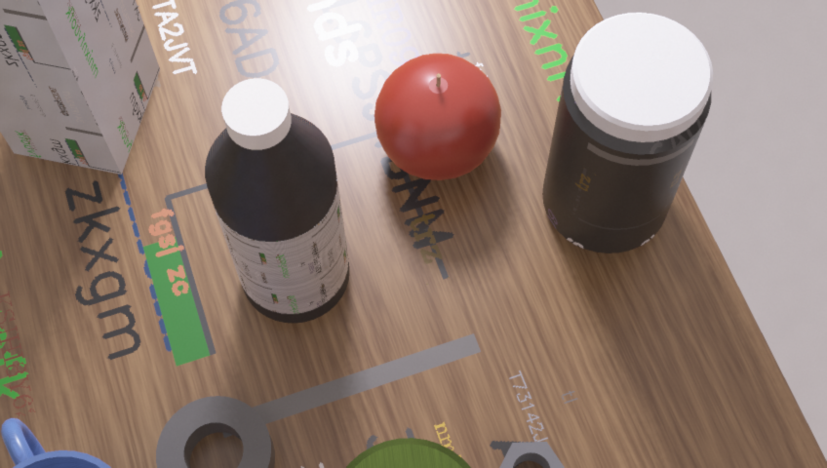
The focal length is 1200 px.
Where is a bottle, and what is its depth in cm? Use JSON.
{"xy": [278, 205], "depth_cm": 57.4}
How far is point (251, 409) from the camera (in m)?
0.657
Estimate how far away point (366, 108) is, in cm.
76.0
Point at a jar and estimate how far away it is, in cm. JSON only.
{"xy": [625, 131], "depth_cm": 59.0}
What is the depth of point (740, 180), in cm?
179.7
